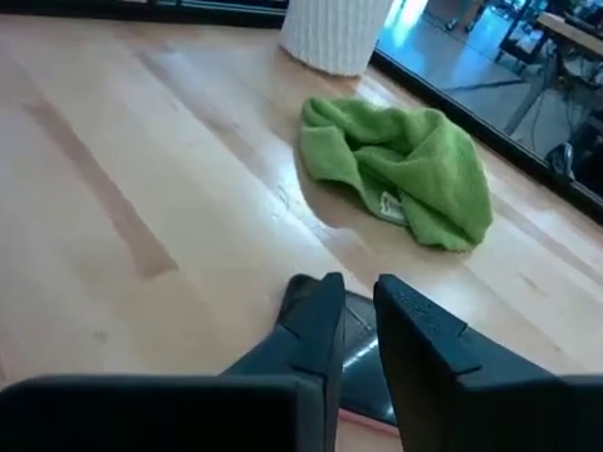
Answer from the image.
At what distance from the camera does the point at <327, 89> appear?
48 cm
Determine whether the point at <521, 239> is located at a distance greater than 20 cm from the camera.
Yes
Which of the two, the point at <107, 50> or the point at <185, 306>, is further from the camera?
The point at <107, 50>
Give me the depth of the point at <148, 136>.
31 cm
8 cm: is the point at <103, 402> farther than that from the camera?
No
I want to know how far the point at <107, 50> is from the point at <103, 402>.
43 cm
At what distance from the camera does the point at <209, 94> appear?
38 cm
